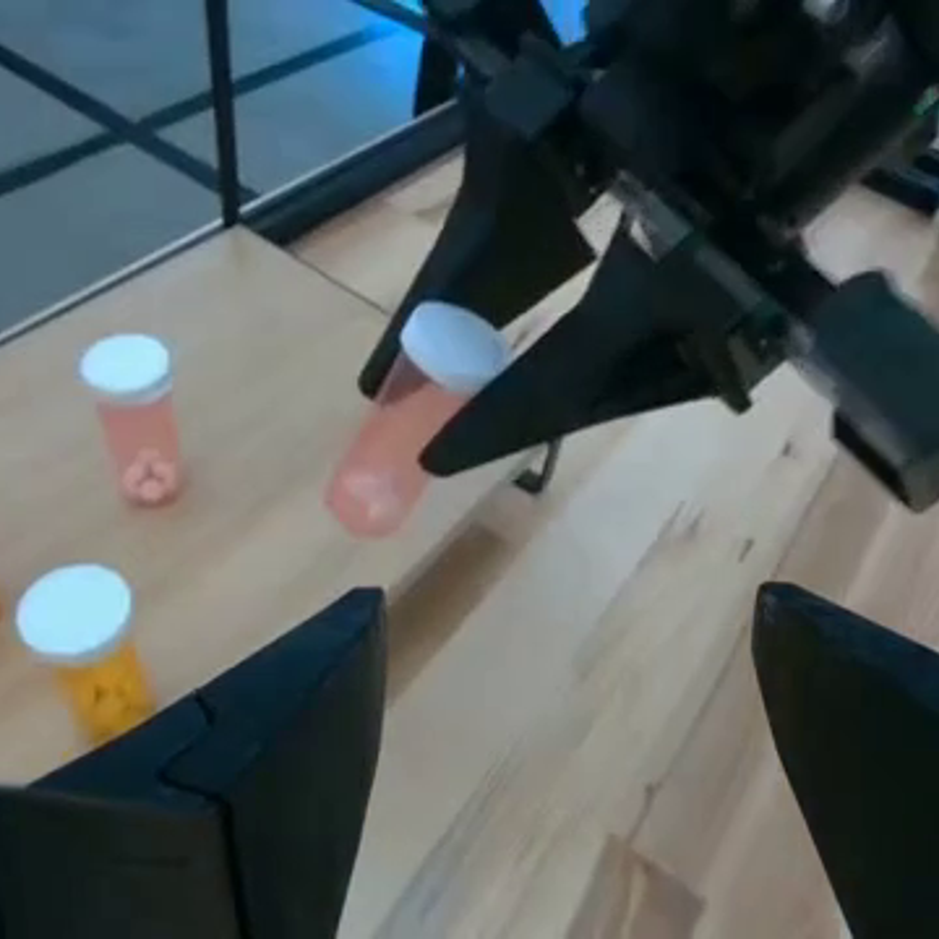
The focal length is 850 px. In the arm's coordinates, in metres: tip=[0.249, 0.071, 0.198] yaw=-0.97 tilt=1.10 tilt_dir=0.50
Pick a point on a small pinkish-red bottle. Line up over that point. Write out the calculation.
Small pinkish-red bottle: at (123, 363)
Spot straight below the gripper: below the picture
Error right in the picture ≈ -0.110 m
Error up in the picture ≈ 0.148 m
Picture right, in the arm's axes = (cos(yaw), sin(yaw)) = (cos(-0.97), sin(-0.97)) = (0.565, -0.825)
Picture up, in the arm's axes = (-sin(yaw), cos(yaw)) = (0.825, 0.565)
Move = error right × picture right + error up × picture up = -0.110 × (0.565, -0.825) + 0.148 × (0.825, 0.565) = (0.060, 0.174) m
Target = tip + move = (0.249, 0.071) + (0.060, 0.174) = (0.309, 0.245) m
Distance to move = √(0.060² + 0.174²) = 0.184 m
Lined up already (within 0.02 m)? 0.184 ≥ 0.02, so no
